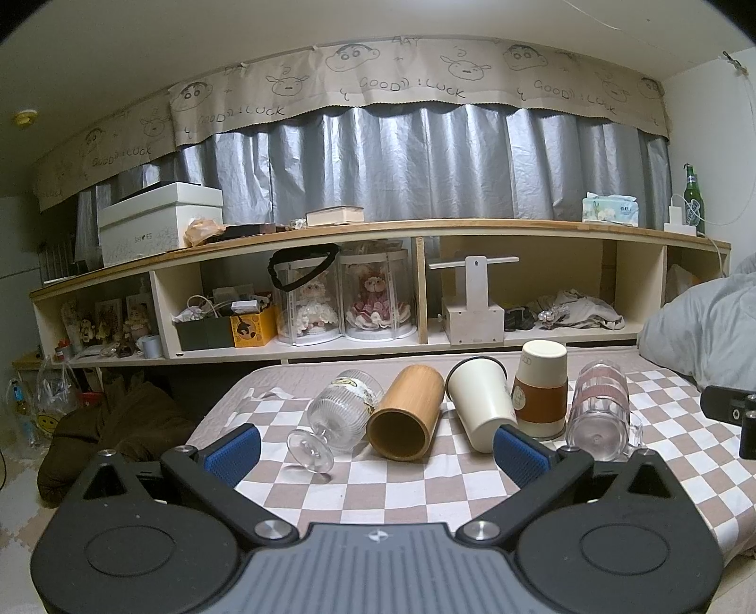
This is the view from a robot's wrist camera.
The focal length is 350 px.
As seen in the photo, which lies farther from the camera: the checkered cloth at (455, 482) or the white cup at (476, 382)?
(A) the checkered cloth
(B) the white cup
(B)
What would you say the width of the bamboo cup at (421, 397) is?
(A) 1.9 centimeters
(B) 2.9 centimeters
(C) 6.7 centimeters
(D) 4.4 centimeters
(C)
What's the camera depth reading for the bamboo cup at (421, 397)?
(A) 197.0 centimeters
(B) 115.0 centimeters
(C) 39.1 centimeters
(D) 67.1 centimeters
(C)
